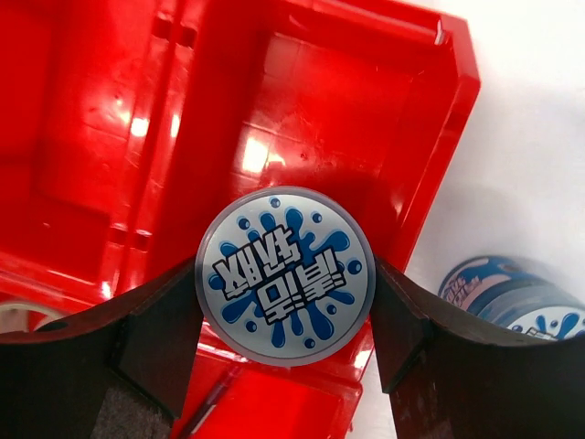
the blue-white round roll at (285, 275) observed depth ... 122 mm
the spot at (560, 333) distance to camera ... 166 mm
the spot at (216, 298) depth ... 123 mm
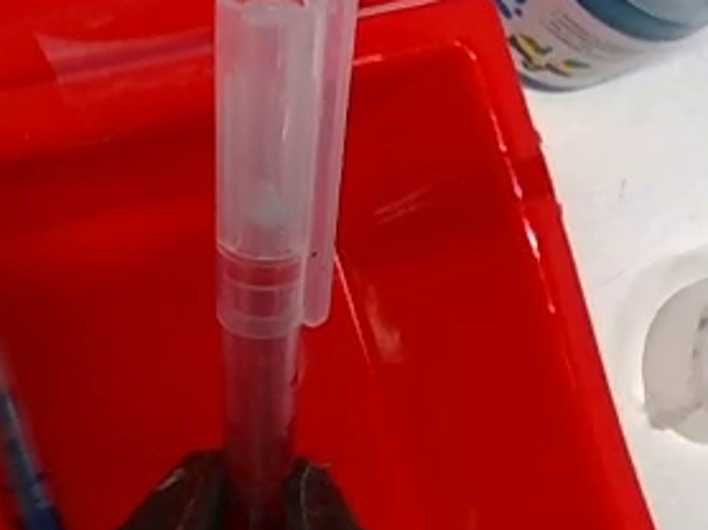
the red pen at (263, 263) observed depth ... 116 mm
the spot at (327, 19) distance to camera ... 104 mm
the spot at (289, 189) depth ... 112 mm
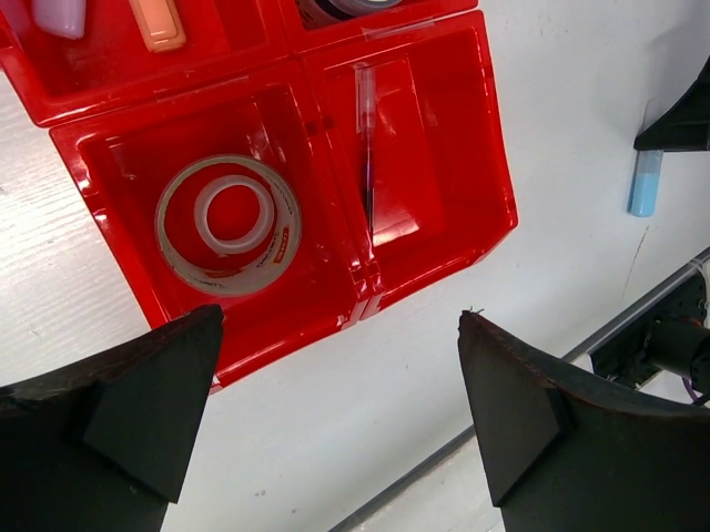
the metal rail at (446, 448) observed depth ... 443 mm
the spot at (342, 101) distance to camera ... 308 mm
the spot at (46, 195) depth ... 253 mm
